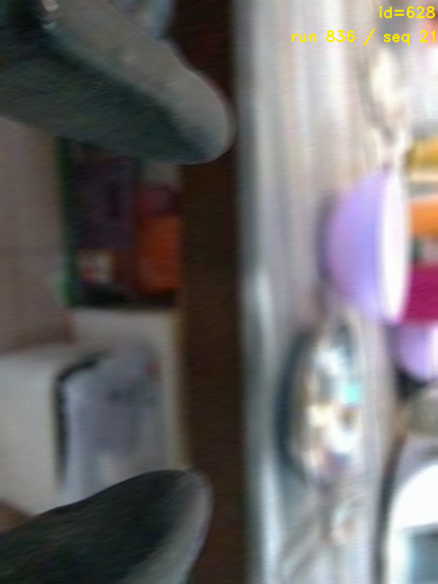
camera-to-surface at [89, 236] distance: 106.7 cm.
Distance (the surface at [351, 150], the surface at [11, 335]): 75.6 cm.
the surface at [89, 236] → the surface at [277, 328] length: 78.5 cm.
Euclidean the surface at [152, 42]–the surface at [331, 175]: 43.6 cm.
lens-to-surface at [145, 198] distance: 99.3 cm.
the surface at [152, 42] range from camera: 6.8 cm.
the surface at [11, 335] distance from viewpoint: 97.5 cm.
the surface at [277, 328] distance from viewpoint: 37.1 cm.
